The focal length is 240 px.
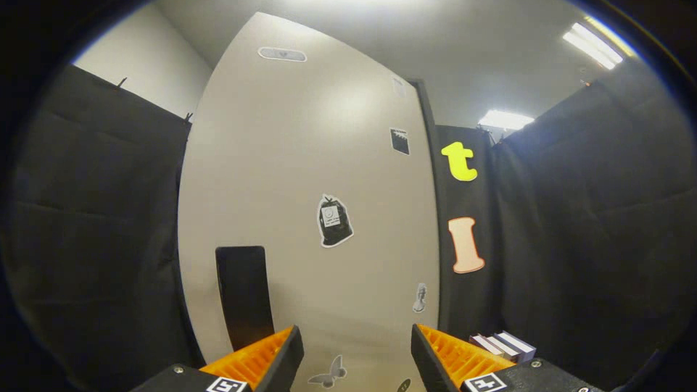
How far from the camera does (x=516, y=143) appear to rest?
1092 millimetres

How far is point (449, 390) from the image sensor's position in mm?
56

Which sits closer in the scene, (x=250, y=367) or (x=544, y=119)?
(x=250, y=367)

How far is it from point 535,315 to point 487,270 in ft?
1.314

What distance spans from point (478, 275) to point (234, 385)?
1280 millimetres

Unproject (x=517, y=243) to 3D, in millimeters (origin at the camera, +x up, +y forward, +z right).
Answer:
(-249, 977, 870)

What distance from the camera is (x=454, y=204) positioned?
1.211 metres

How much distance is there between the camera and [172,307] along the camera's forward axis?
71.3 centimetres

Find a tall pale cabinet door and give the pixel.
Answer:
(296, 197)

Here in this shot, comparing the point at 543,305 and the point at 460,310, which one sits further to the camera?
the point at 460,310

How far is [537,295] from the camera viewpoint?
764 millimetres

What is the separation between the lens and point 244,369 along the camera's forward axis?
3.00 inches

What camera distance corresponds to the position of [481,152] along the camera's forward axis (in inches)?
51.83

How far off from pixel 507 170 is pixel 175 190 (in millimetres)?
1793

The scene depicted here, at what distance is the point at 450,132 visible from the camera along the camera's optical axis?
1390 millimetres

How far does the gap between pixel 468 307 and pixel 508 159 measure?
98.7cm

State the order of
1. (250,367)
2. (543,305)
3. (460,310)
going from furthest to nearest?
(460,310) → (543,305) → (250,367)

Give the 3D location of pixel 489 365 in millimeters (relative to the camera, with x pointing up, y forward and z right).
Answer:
(-86, 66, 65)
